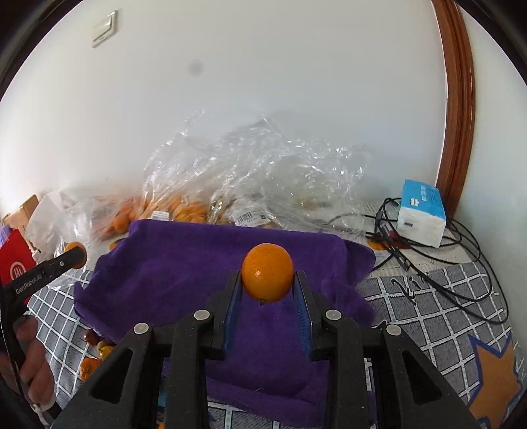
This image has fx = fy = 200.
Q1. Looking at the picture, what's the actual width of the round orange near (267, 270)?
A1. 2.9cm

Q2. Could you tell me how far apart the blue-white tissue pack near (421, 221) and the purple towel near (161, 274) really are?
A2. 40.5cm

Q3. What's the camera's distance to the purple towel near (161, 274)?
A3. 26.0cm

